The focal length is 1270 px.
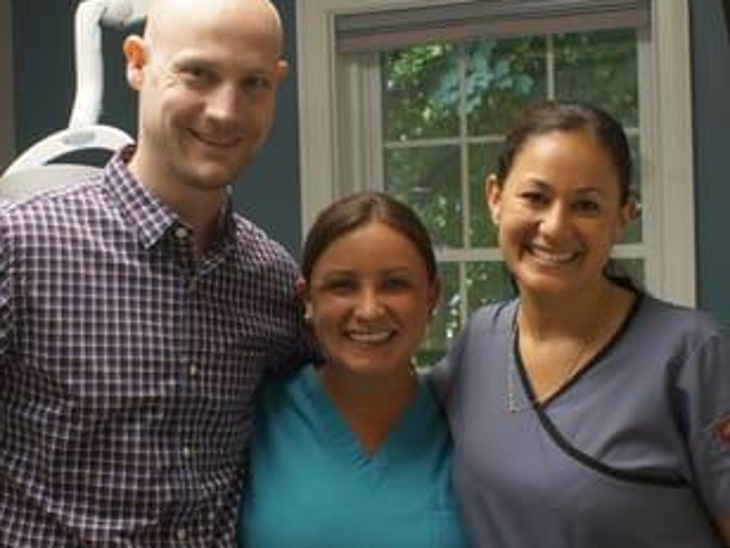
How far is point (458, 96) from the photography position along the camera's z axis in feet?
11.7

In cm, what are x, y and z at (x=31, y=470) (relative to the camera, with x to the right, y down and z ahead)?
(-36, 21, 135)

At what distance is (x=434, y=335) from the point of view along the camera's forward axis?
3.66 meters

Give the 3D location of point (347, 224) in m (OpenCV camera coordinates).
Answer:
(-0.02, -0.06, 1.48)

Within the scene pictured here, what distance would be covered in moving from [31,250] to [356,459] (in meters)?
0.43

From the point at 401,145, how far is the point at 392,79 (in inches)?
7.5

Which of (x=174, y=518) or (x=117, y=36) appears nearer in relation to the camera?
(x=174, y=518)

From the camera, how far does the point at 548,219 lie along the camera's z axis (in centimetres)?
135

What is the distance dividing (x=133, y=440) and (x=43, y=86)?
2.73m

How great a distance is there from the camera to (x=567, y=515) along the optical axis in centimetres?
128

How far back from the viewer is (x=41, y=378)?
1.35 metres

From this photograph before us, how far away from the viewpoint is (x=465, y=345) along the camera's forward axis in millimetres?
1518

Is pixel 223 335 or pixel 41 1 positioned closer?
pixel 223 335

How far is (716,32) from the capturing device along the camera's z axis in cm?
309

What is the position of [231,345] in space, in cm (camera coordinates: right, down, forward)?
(-15, 8, 146)

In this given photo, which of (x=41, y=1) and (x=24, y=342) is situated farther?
(x=41, y=1)

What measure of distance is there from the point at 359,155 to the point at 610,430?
2402mm

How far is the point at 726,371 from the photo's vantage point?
1282 millimetres

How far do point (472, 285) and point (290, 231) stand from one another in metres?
0.53

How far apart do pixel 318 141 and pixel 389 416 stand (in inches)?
82.3

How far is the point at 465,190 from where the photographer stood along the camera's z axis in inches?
140
